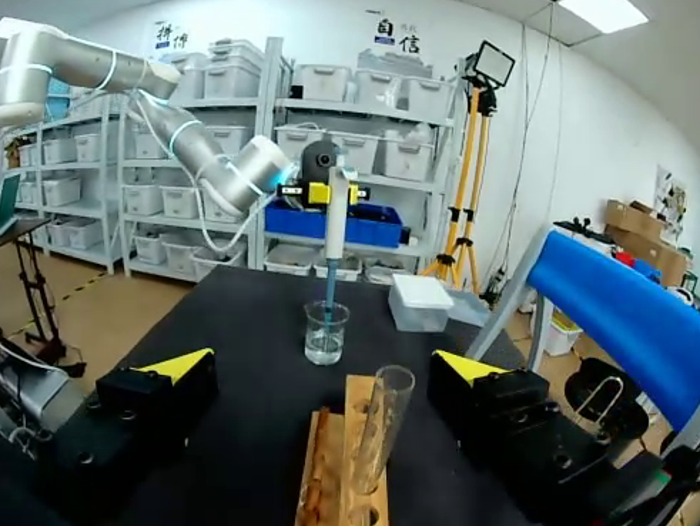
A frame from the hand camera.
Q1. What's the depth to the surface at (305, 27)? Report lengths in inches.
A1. 72.1 in.

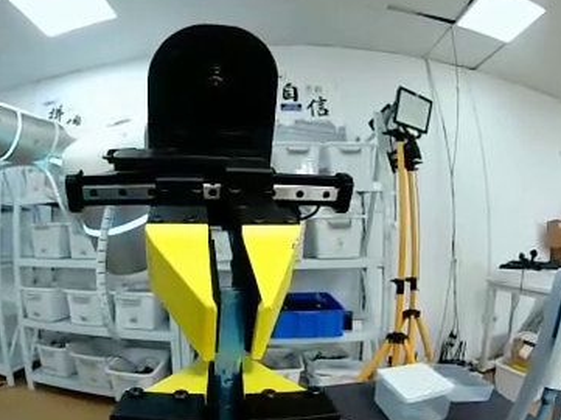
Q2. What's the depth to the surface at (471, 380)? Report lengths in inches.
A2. 19.7 in.

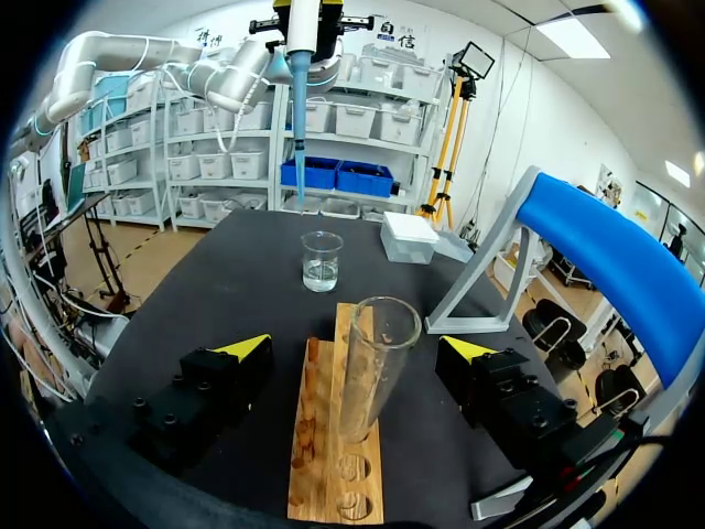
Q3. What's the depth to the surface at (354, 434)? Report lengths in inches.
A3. 4.4 in.

